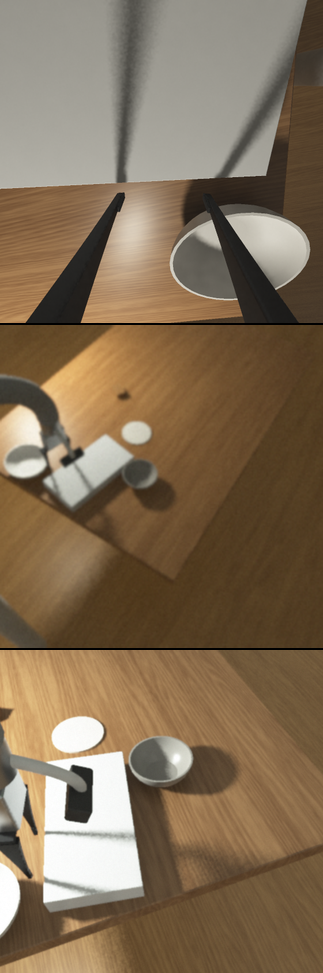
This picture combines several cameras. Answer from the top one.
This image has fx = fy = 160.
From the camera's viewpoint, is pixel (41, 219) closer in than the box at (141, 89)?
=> nope
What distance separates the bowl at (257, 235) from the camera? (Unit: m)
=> roughly 0.187 meters
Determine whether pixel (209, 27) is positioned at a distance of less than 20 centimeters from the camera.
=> yep
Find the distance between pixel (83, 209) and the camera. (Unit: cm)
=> roughly 18.2 centimeters
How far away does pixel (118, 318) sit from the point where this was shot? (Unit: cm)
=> roughly 28.9 centimeters
